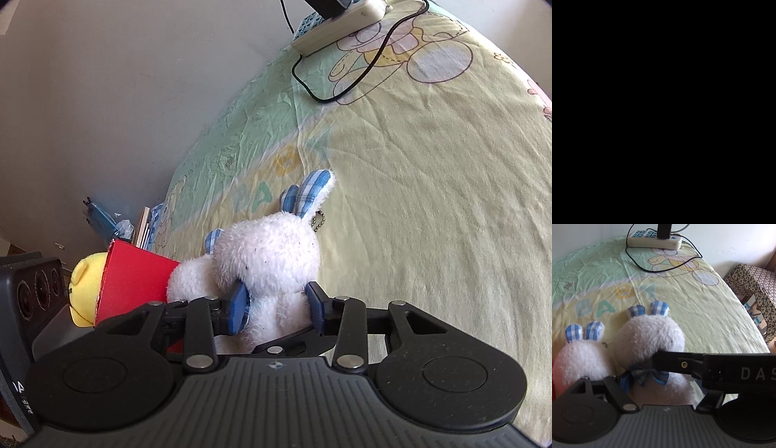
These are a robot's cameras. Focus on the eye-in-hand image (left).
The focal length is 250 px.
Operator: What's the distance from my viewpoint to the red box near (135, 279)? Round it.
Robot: 27cm
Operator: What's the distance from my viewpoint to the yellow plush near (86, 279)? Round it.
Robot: 23cm
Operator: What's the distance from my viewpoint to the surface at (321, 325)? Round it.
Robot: 10cm
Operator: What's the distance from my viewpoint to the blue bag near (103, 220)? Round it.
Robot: 95cm
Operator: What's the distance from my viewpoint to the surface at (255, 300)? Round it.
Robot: 13cm
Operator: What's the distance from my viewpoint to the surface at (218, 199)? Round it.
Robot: 39cm
